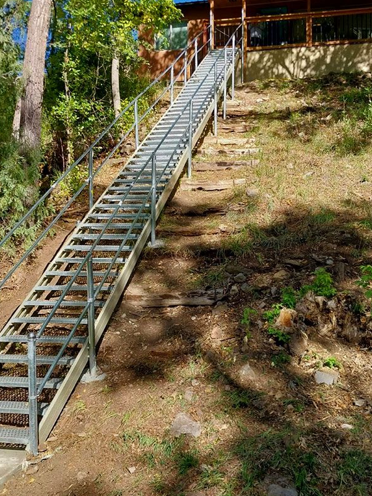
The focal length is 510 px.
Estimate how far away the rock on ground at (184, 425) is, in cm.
433.2
